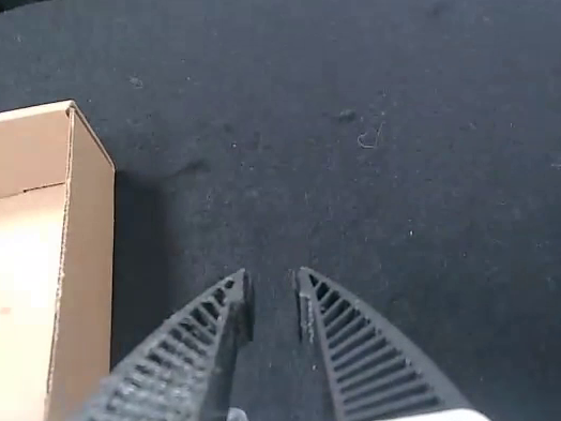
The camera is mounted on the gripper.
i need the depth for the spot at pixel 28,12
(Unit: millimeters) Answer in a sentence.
The distance between the lens and the spot at pixel 28,12 is 365 millimetres.
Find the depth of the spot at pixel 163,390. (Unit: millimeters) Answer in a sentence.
From the viewpoint of this photo, the spot at pixel 163,390 is 91 millimetres away.
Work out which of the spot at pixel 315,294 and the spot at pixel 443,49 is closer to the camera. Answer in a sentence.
Between the spot at pixel 315,294 and the spot at pixel 443,49, the one that comes first in depth is the spot at pixel 315,294.
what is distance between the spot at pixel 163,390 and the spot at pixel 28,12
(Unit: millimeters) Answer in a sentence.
The spot at pixel 163,390 and the spot at pixel 28,12 are 365 millimetres apart.
